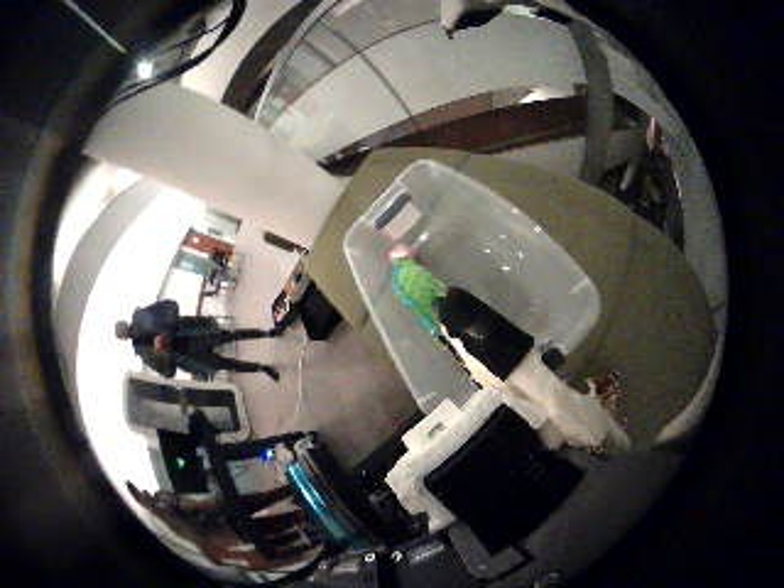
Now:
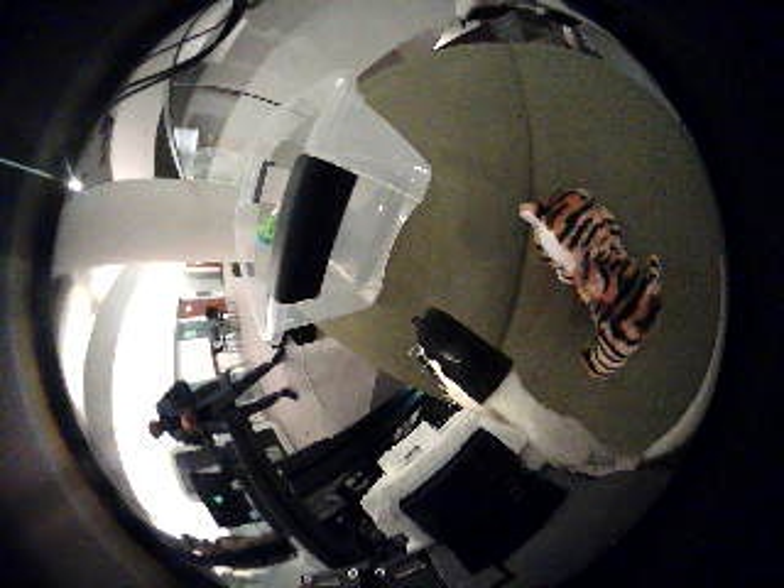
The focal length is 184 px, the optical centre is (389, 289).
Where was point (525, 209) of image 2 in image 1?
[593, 383]
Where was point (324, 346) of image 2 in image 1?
[335, 349]
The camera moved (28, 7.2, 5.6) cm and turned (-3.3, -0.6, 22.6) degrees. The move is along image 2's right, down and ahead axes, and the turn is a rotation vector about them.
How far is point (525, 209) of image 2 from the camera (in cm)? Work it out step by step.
Match in image 1: (593, 383)
Lens distortion: too large to triangulate
Depth by eye: about 12.4 cm
